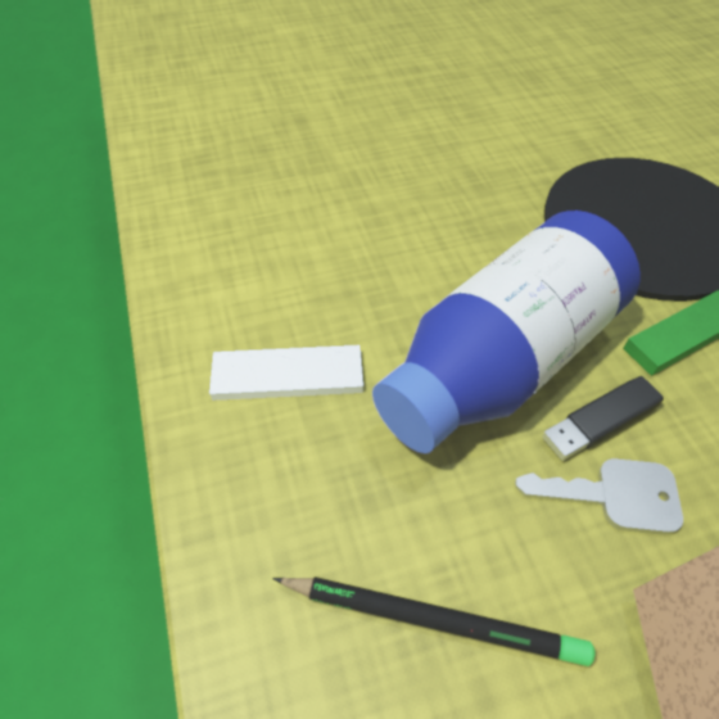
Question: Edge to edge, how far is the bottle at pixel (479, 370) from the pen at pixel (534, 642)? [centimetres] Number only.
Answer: 5

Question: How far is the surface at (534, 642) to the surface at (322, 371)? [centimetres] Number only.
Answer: 12

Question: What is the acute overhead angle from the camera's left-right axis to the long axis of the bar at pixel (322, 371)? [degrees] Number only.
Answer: 4

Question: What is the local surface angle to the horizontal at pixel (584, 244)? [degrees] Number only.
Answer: 7

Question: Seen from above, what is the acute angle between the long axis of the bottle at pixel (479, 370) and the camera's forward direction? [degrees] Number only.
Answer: 46

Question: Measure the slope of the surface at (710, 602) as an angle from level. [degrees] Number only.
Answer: 78

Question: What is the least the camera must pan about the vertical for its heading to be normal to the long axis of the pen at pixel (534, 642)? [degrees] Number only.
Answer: 13

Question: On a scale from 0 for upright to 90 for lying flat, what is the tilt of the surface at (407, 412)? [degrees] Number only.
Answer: 0

